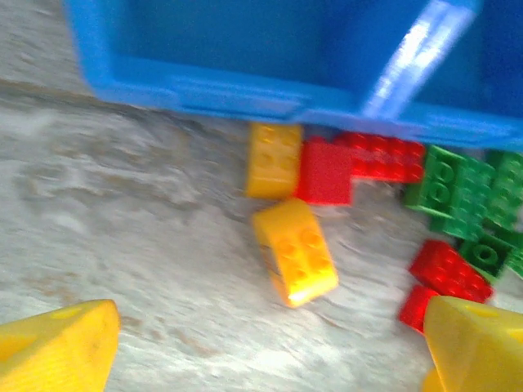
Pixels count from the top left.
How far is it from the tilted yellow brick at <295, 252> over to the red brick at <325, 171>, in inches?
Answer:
Looks like 2.2in.
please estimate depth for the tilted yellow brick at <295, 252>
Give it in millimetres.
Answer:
188mm or so.
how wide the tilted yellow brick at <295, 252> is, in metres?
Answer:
Best guess: 0.033m.
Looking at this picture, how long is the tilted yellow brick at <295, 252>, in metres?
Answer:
Best guess, 0.062m.
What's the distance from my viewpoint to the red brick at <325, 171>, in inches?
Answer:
8.0in from the camera.
